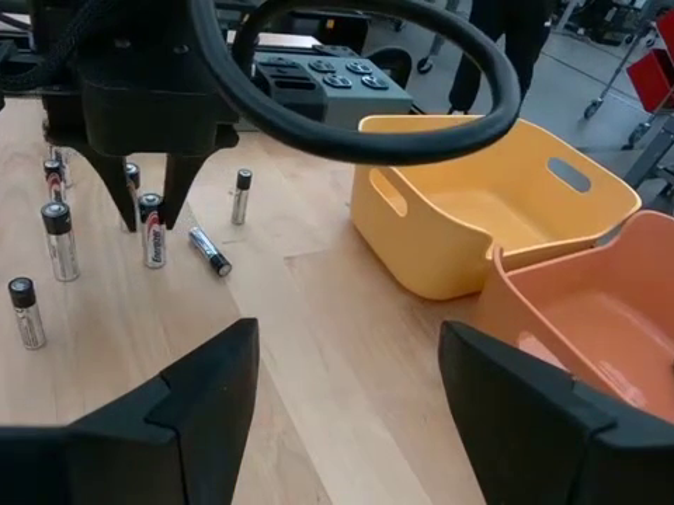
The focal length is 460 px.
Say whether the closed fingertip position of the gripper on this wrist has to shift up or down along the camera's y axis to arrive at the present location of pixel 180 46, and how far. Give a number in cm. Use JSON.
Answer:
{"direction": "up", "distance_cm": 9.2}

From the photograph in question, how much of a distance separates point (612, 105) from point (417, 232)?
4.309 metres

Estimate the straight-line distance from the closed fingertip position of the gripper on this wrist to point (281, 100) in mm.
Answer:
148

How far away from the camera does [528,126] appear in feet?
1.383

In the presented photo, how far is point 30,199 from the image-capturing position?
11.82 inches

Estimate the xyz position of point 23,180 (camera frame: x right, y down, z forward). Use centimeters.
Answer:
(-22.7, -5.2, 31.4)

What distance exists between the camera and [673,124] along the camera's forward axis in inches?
88.07

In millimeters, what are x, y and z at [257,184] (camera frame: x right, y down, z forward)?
(-68, -58, 384)

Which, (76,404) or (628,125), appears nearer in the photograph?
(76,404)

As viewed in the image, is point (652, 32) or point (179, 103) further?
point (652, 32)

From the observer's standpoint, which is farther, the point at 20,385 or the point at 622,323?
the point at 622,323

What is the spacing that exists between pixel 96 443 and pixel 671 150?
353.3cm

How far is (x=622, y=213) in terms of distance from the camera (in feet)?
1.179

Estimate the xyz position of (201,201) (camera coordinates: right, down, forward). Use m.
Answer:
(-0.105, -0.040, 0.347)

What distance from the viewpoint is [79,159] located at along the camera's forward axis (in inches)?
13.74

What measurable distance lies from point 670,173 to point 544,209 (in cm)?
268.0

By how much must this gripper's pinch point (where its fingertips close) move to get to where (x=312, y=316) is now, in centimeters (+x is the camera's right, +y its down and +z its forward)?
(-2.0, 2.1, 17.9)

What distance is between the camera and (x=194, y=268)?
293 millimetres

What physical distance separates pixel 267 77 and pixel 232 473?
204mm

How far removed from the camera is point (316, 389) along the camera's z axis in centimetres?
24.8

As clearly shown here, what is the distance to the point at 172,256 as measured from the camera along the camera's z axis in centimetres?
29.6

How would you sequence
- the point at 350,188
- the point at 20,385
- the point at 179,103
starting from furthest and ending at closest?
1. the point at 350,188
2. the point at 20,385
3. the point at 179,103

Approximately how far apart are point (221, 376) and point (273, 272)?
0.237 m

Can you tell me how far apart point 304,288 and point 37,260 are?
16.6 cm

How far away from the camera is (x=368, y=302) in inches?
12.21

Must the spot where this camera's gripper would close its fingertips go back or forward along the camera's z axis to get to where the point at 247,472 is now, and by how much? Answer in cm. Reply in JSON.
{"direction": "forward", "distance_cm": 9.6}

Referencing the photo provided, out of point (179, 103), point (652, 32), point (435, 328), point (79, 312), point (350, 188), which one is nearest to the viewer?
point (179, 103)
